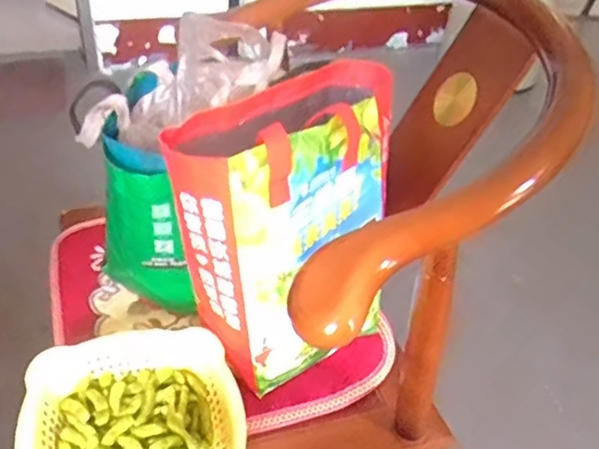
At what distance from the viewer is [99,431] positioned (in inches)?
24.20

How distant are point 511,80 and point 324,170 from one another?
220 millimetres

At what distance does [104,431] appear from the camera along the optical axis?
615 mm

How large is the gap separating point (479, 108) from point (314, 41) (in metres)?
1.794

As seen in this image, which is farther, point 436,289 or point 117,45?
point 117,45

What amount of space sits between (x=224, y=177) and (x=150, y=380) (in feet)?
0.891

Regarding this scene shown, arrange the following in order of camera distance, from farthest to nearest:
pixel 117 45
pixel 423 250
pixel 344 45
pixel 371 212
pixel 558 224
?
1. pixel 344 45
2. pixel 117 45
3. pixel 558 224
4. pixel 371 212
5. pixel 423 250

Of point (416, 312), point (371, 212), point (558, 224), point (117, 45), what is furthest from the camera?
point (117, 45)

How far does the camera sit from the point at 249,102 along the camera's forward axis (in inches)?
25.03

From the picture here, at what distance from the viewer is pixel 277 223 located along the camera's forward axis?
0.579 metres

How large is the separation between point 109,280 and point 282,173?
377 mm

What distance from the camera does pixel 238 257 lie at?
1.908ft

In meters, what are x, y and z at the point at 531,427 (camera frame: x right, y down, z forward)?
(0.437, 0.382, 1.168)

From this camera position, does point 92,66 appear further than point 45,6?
No

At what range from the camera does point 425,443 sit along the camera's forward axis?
0.705 m

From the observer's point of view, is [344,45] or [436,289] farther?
[344,45]

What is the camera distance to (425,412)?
25.81 inches

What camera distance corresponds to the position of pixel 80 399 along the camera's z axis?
2.099 ft

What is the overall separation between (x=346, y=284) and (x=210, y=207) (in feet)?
0.525

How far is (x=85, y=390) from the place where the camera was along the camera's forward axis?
65.1 cm

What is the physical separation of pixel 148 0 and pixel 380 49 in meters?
0.901

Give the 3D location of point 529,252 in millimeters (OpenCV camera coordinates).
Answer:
(403, 49, 1090)

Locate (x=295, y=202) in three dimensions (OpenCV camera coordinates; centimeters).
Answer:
(-0.4, -2.1, 58.3)
